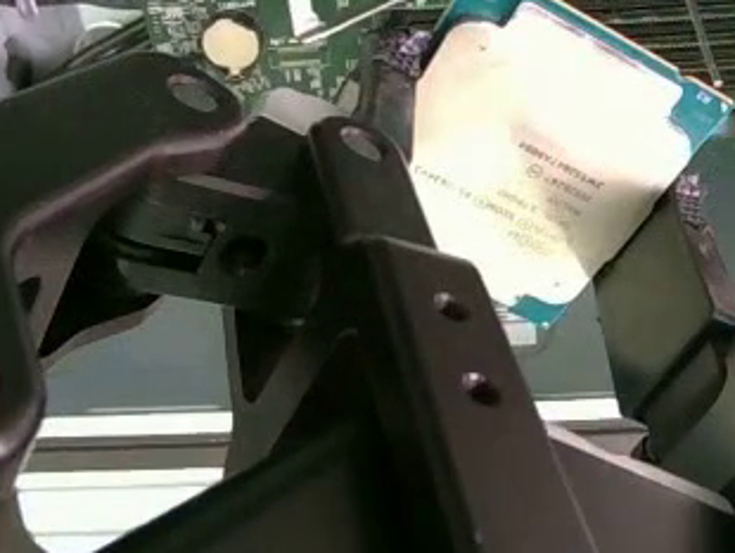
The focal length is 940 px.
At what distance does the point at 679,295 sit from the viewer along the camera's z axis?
0.439 ft

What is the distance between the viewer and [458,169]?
14.6cm

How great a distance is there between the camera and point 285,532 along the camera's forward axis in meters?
0.069

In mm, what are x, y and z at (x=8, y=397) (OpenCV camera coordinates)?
(-24, 8, 67)

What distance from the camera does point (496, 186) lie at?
147 mm

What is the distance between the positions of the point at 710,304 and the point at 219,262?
0.219 feet

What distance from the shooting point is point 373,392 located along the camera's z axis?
84mm

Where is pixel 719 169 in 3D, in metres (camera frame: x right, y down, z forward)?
(0.121, -0.036, 0.310)

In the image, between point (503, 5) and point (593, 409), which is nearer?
point (503, 5)

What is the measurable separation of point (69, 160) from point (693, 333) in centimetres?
8.5

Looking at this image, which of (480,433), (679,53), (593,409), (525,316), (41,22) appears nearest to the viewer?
(480,433)

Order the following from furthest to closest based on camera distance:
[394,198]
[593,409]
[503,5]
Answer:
[593,409], [503,5], [394,198]

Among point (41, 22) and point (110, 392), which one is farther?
point (41, 22)

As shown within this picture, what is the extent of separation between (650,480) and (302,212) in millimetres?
48

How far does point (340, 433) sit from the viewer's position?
0.260 feet

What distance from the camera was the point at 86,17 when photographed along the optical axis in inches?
13.92

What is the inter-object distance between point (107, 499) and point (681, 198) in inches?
6.96

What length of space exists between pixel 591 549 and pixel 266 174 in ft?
0.192

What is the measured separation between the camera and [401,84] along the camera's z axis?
0.444 ft

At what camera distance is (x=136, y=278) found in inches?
4.17

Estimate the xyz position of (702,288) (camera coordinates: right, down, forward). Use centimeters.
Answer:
(4.8, 0.2, 13.0)
